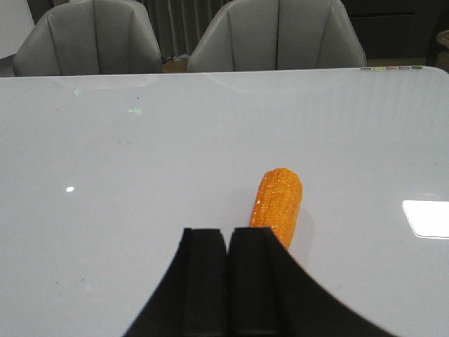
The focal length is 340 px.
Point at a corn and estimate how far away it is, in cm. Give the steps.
Pixel: (279, 193)
Edge pixels: (256, 200), (298, 211)
Apparent span = sqrt((298 - 256)^2 + (211 - 200)^2) = 43 px
Physical span: about 4.2 cm
Distance from the camera = focal length * physical span / apparent span = 340 * 4.2 / 43 = 33.2 cm
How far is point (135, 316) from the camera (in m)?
0.288
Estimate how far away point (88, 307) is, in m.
0.298
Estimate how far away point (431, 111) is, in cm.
58.9
